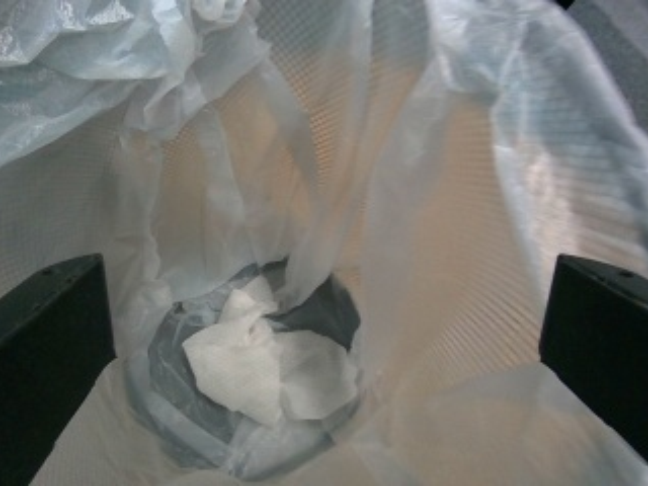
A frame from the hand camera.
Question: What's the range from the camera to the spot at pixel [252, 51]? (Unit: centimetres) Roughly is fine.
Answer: It's about 17 cm away.

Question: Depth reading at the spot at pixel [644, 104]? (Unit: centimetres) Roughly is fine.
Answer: The camera is 135 cm from the spot at pixel [644, 104].

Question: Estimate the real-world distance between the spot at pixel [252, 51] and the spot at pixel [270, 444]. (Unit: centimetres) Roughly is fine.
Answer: Around 26 cm.

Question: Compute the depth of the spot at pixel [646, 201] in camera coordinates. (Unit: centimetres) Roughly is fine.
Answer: I'd estimate 12 cm.

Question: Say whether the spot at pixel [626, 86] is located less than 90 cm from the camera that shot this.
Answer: no

